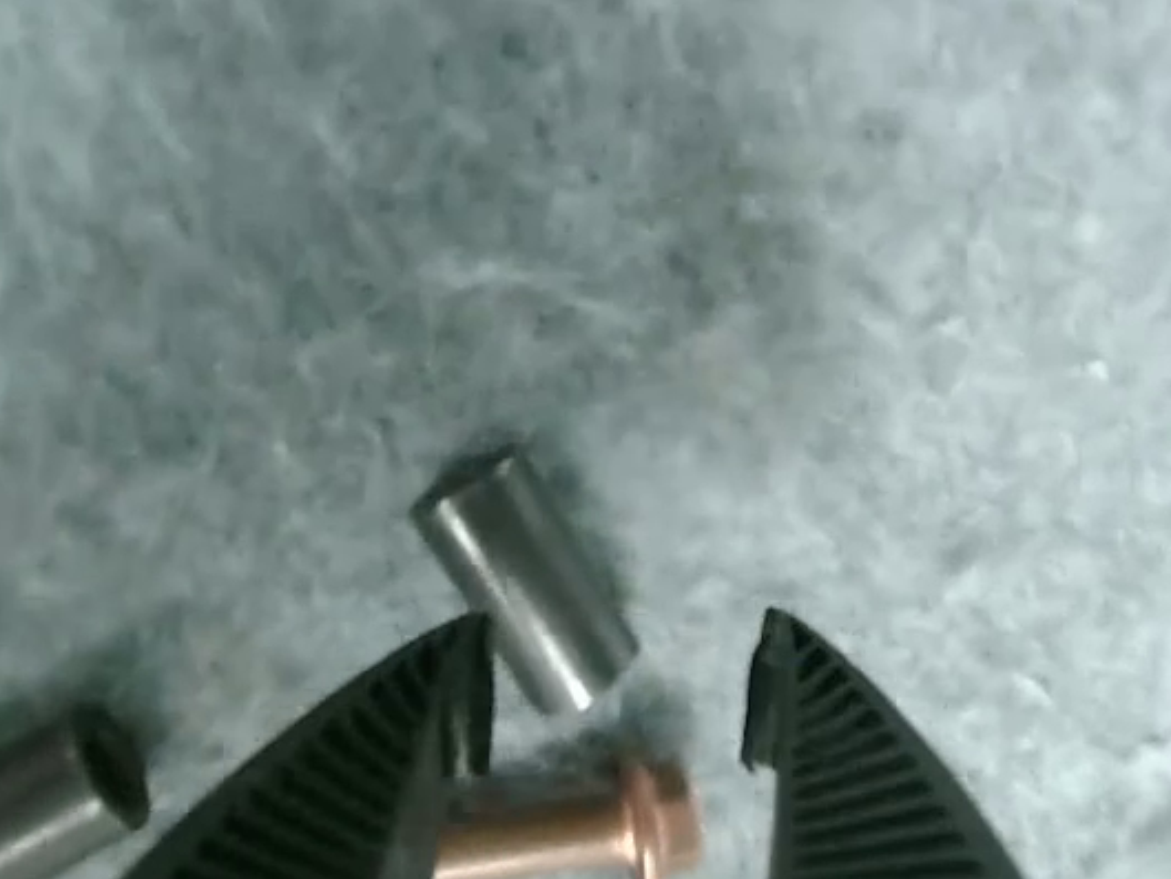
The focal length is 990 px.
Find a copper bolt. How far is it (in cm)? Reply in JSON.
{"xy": [638, 824], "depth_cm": 14.2}
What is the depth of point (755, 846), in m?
0.158
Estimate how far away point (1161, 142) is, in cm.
16.4
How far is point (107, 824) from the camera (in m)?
0.124
